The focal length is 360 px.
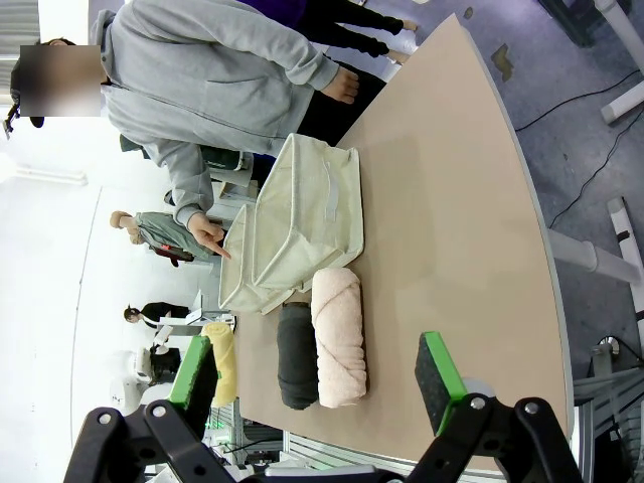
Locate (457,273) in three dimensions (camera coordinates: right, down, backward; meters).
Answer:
(0.157, 0.029, -0.406)

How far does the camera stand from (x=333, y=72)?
0.677m

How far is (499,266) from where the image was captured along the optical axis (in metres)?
0.350

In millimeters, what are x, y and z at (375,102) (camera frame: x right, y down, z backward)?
(98, -271, -636)

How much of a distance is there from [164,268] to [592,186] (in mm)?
5127

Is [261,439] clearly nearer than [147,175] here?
Yes

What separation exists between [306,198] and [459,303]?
11.59 inches

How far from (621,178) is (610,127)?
19.1 cm

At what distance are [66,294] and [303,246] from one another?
4917 millimetres

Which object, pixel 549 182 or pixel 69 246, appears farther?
pixel 69 246

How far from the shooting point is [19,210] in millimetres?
4117

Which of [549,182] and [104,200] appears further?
[104,200]

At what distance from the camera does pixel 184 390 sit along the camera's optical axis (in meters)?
0.097

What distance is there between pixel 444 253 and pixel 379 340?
174mm

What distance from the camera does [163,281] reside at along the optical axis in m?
4.843

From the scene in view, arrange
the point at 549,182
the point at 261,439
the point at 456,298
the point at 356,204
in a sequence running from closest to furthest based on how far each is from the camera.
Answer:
the point at 456,298
the point at 356,204
the point at 549,182
the point at 261,439

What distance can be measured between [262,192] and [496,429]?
2.494 feet

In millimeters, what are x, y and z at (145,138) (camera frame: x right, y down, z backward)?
(-456, -283, -832)

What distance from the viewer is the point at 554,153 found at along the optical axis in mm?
1130

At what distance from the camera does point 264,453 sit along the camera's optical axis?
6.682 feet

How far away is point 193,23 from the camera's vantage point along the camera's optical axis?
591 mm

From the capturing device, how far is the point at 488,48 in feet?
4.772

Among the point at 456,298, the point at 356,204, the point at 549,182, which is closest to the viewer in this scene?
the point at 456,298
